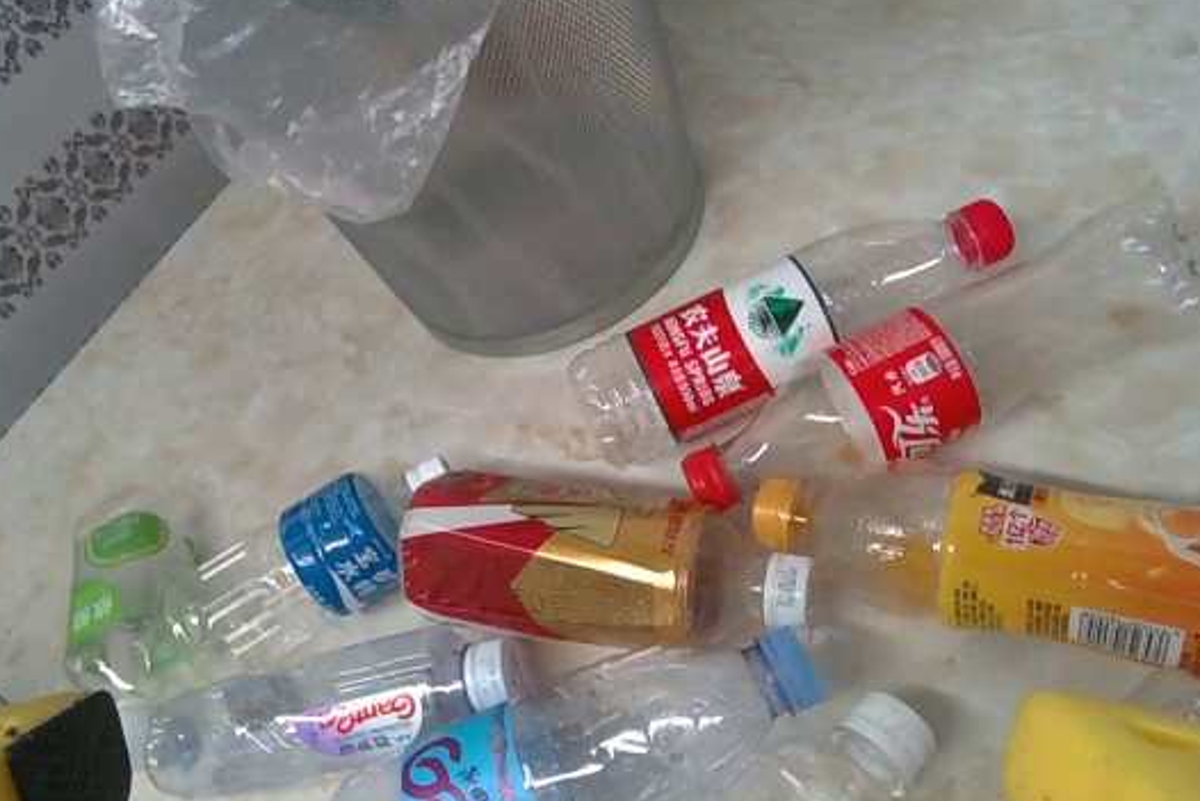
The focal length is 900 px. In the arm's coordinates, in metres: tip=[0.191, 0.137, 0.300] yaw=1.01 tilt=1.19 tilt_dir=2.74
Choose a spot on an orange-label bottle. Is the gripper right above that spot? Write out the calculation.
Orange-label bottle: at (1160, 583)
Going straight down, the gripper lands: below the image
Gap right in the image ≈ 0.125 m
Gap up in the image ≈ 0.110 m
Image right, in the arm's axes = (cos(yaw), sin(yaw)) = (cos(1.01), sin(1.01)) = (0.532, 0.847)
Image up, in the arm's axes = (-sin(yaw), cos(yaw)) = (-0.847, 0.532)
Move = gap right × image right + gap up × image up = 0.125 × (0.532, 0.847) + 0.110 × (-0.847, 0.532) = (-0.027, 0.164) m
New position = tip + move = (0.191, 0.137) + (-0.027, 0.164) = (0.164, 0.301) m
Distance to move = √((-0.027)² + 0.164²) = 0.166 m
Lined up (within 0.02 m)? 0.166 ≥ 0.02, so no
